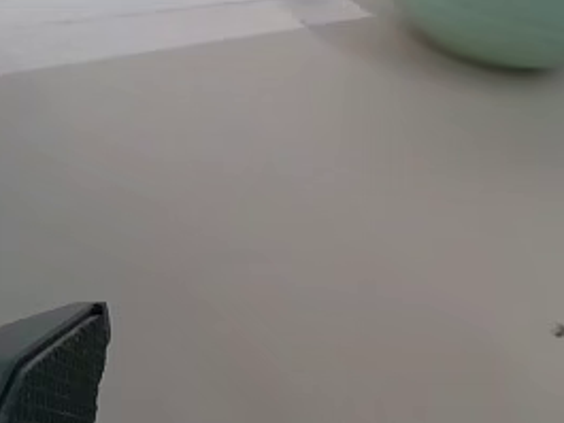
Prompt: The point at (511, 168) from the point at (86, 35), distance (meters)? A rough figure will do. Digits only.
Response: 0.18

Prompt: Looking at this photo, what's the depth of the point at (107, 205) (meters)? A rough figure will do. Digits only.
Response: 0.25

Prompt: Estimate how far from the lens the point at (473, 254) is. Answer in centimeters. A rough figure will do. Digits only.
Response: 26

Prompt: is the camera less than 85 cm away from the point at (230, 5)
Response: yes

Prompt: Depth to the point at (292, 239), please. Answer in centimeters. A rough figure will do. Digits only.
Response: 25

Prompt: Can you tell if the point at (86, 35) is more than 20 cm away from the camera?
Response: yes

